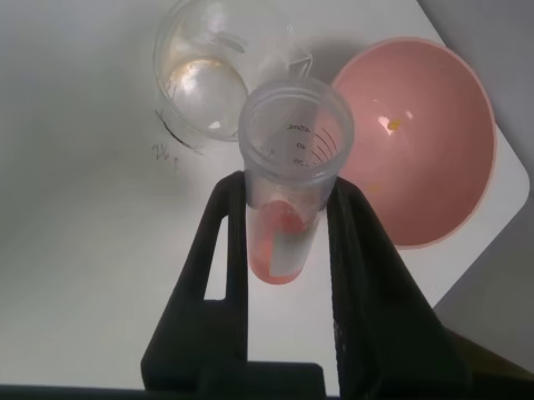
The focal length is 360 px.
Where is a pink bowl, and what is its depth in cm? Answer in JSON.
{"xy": [422, 156], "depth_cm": 31.2}
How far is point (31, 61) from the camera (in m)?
0.253
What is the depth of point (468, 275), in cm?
59.8
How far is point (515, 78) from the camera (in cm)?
31.3
